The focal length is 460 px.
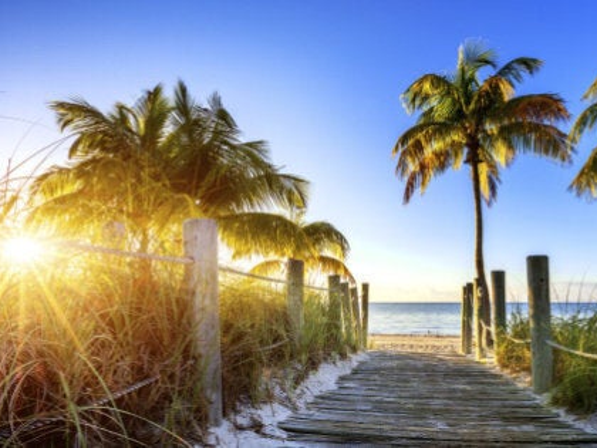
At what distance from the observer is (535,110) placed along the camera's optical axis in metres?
10.5

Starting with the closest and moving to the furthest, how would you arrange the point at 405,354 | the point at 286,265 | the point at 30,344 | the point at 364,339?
the point at 30,344, the point at 286,265, the point at 405,354, the point at 364,339

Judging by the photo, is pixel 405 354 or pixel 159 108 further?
pixel 159 108

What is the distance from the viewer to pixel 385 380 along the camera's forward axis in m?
5.07

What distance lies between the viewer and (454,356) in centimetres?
869

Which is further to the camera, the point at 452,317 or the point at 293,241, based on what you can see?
the point at 452,317

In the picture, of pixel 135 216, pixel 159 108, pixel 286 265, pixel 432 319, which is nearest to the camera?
pixel 135 216

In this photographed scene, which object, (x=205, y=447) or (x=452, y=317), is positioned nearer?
(x=205, y=447)

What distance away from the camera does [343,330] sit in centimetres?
681

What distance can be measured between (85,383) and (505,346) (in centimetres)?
558

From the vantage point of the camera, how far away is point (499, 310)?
270 inches

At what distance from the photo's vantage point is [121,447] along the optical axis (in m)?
2.11

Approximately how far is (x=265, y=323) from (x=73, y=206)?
1.67 meters

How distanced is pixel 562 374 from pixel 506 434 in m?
1.62

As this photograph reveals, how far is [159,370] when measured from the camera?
96.1 inches

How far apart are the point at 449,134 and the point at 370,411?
372 inches

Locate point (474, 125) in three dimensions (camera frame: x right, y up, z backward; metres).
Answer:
(4.50, 2.51, -11.43)

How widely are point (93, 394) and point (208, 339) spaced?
2.79 ft

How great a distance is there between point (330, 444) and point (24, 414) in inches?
66.2

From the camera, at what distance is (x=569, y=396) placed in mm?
3391

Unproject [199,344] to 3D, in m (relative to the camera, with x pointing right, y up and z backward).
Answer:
(-0.55, -0.68, -2.72)

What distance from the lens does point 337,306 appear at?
22.5ft

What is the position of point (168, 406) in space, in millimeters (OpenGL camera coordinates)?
(-650, -927, -2472)
